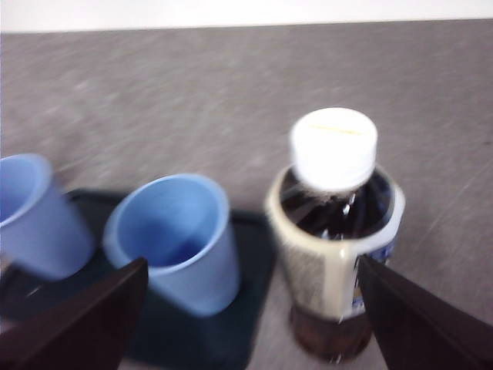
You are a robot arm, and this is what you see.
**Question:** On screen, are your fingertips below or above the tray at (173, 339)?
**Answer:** above

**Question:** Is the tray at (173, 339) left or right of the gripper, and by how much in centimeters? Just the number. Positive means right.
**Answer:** -6.6

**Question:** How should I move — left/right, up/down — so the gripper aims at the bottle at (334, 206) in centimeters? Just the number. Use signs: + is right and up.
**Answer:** (3.2, 1.4)

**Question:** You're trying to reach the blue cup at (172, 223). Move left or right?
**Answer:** left

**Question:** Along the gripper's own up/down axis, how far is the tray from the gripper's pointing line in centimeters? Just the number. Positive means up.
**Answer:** -15.4

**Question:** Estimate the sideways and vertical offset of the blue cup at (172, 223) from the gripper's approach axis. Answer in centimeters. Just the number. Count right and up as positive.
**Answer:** (-6.7, -6.2)

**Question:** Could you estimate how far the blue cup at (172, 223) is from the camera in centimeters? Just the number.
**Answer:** 28.7

